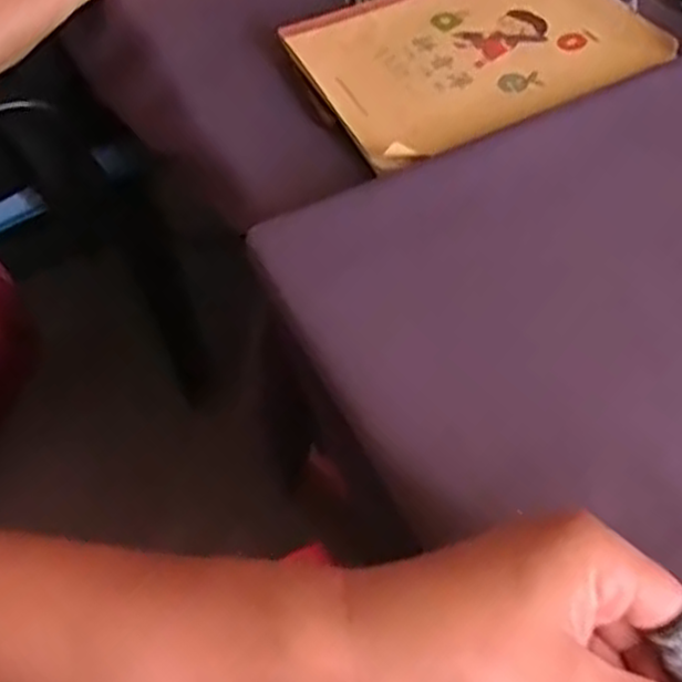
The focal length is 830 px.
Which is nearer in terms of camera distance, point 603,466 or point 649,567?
point 649,567

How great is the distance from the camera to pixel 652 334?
1.290 feet

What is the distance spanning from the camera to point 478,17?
0.549m

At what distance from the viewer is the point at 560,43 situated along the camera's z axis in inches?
21.13

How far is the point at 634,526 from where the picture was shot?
35.3 centimetres

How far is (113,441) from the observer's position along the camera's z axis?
3.568 ft

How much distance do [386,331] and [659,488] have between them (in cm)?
13.9

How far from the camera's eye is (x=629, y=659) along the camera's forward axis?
0.293m

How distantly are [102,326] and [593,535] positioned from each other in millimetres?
812

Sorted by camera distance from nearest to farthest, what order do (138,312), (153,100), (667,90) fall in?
(667,90) → (153,100) → (138,312)

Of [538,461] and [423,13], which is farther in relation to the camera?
[423,13]

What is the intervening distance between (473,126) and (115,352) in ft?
2.139

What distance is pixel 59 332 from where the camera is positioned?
94.8cm

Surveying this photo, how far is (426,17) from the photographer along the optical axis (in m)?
0.550

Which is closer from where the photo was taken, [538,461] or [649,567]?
[649,567]

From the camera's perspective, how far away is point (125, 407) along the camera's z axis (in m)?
1.077

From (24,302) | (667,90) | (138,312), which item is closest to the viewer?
(667,90)

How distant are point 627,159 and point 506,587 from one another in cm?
26.1

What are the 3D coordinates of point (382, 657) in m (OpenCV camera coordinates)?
(0.012, 0.095, 0.254)

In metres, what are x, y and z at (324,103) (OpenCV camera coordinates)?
(-0.010, -0.146, 0.509)

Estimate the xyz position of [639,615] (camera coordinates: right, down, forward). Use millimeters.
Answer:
(97, 89, 276)

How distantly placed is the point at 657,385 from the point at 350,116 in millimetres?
232
